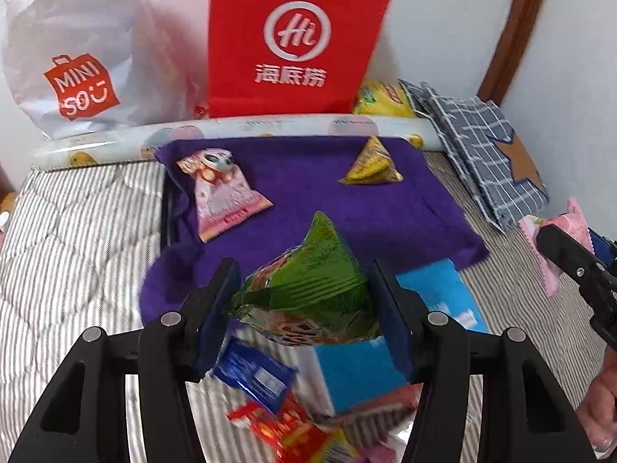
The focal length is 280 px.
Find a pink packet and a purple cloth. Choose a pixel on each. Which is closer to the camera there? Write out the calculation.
Pink packet: pixel (225, 197), depth ≈ 27.0 cm
Purple cloth: pixel (409, 224), depth ≈ 32.4 cm
Comparison: 27.0 < 32.4
Closer: pink packet
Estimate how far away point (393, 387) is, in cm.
14.9
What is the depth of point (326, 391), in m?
0.14
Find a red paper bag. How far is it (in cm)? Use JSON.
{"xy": [294, 14], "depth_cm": 29.9}
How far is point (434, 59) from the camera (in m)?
0.54
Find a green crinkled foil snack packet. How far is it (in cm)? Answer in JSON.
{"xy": [309, 296], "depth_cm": 8.7}
